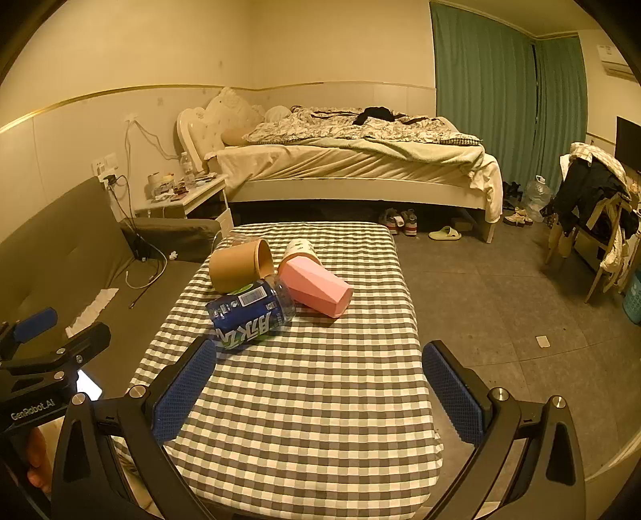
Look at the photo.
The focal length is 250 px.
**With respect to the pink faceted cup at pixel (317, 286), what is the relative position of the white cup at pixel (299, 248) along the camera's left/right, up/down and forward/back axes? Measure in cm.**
left: 2.9, up: 5.6, forward: 6.0

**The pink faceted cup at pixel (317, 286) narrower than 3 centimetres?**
no

